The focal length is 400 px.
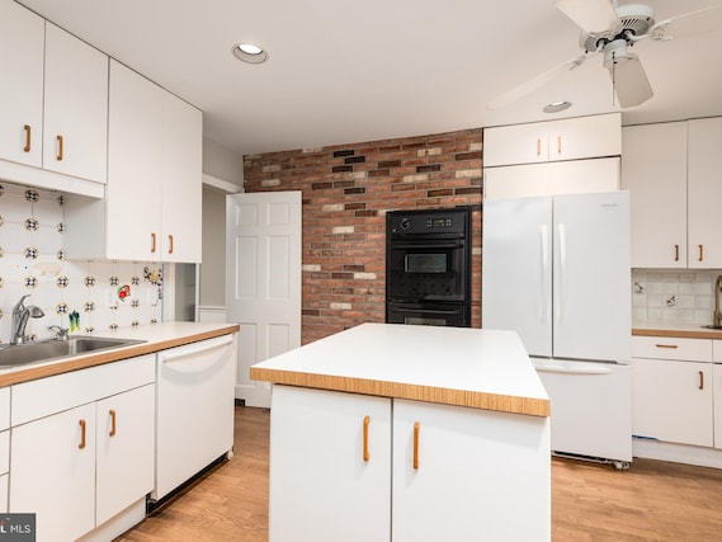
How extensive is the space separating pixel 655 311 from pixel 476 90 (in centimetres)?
233

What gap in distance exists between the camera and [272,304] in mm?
3780

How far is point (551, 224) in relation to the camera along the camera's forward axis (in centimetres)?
284

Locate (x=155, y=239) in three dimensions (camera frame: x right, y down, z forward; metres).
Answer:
(-1.26, -0.19, 2.43)

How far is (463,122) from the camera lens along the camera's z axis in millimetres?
3128

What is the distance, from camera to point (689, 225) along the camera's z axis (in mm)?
3007

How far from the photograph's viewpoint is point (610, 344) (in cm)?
271

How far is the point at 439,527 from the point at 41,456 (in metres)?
1.52

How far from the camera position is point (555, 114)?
296cm

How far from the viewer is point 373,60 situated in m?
2.18

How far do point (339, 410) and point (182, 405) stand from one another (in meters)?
1.43

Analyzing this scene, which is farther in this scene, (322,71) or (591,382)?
(591,382)

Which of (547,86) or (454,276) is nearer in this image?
(547,86)

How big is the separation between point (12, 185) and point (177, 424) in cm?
147

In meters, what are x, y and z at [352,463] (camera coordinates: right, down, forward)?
(-0.03, 0.59, 1.21)

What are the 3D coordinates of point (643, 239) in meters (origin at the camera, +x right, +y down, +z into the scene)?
(2.16, -0.24, 3.10)

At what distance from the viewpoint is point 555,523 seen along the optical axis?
82.8 inches

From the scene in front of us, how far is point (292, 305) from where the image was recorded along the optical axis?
3.74 meters

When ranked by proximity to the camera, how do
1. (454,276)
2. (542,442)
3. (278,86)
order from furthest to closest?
(454,276)
(278,86)
(542,442)

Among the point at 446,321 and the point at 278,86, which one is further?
the point at 446,321

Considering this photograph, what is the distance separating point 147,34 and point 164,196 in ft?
2.99

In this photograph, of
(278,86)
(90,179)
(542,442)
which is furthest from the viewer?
(278,86)

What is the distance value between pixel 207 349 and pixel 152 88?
1.61 m
